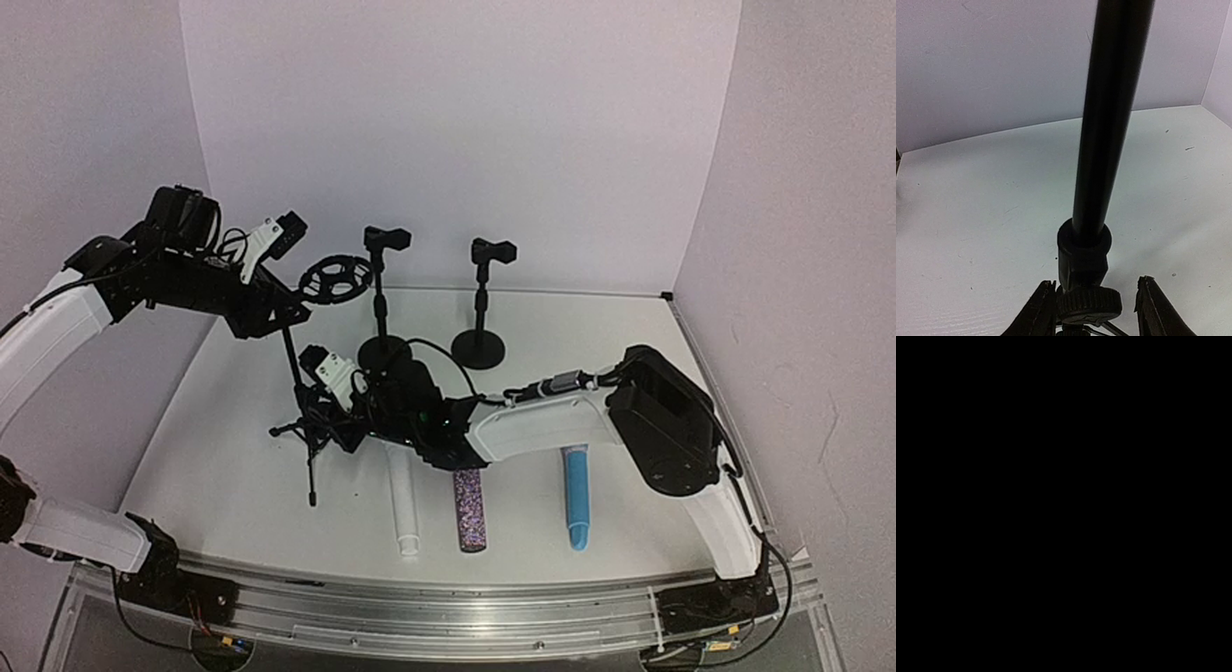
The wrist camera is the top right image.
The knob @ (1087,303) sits 2.7 centimeters from the gripper's fingertips.
